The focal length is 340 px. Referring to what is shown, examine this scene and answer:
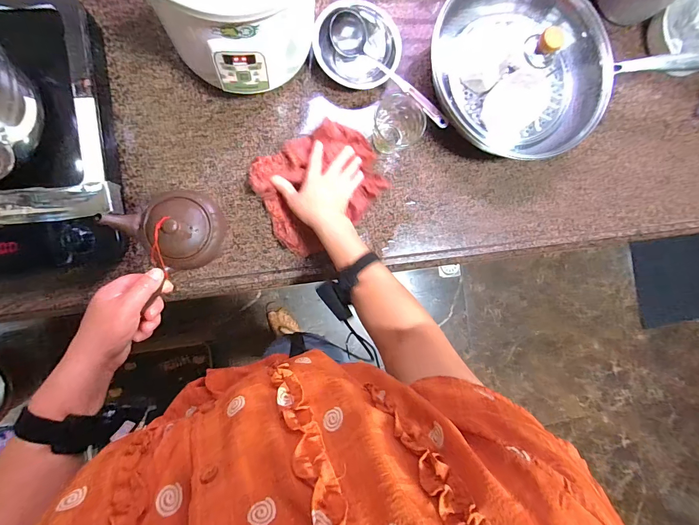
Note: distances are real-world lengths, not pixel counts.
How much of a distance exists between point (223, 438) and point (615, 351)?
2.137m

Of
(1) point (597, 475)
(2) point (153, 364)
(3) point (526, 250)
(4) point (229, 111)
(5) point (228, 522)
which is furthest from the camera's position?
(1) point (597, 475)

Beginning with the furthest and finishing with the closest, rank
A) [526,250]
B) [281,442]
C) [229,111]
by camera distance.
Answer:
[526,250]
[229,111]
[281,442]

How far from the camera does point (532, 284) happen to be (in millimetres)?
1621

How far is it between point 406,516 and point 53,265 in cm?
59.9

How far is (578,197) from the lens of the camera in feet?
2.335

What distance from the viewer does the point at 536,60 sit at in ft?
1.860

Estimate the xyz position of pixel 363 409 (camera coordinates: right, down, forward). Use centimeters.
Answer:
(1.0, 10.7, 24.6)

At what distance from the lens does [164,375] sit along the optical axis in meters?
1.303

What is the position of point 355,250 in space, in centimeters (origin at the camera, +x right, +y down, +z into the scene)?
(1.0, -1.7, 50.3)

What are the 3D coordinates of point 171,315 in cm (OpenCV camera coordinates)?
(-67.5, 20.2, 128.4)

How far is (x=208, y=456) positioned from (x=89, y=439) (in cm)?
21.4

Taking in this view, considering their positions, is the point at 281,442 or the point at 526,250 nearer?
the point at 281,442

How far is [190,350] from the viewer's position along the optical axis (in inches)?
51.86

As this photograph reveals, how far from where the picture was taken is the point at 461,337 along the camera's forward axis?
1.542 meters

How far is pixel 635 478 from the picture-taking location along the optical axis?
1839 mm

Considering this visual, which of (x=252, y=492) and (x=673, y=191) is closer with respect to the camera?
(x=252, y=492)

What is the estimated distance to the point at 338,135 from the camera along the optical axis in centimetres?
60.2

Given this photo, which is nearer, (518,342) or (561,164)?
(561,164)

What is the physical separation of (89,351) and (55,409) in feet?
0.189

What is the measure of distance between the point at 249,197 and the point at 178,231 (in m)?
0.200

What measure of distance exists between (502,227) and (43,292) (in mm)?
812

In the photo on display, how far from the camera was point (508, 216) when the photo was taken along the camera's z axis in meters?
0.681
